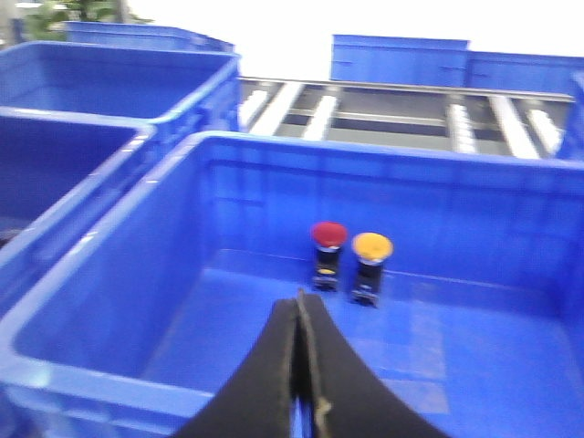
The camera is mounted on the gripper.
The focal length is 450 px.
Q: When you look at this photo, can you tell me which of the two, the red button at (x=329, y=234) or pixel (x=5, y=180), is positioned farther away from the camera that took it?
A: pixel (x=5, y=180)
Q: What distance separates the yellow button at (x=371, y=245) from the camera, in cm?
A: 44.0 cm
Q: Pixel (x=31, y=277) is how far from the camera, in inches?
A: 13.0 in
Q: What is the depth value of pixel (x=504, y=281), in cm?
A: 48.3 cm
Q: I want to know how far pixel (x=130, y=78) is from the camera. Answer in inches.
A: 30.0 in
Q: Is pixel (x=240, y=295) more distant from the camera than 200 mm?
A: yes
